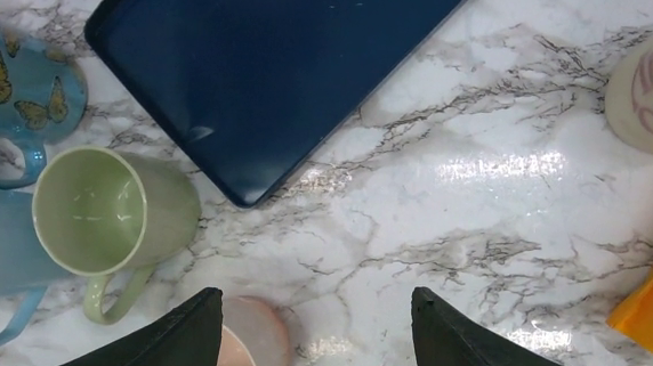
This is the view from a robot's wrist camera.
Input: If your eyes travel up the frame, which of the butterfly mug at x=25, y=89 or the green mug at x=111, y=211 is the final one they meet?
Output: the butterfly mug
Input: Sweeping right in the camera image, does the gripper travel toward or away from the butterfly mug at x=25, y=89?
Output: away from
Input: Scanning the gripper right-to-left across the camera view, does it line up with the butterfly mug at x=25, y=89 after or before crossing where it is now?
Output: after
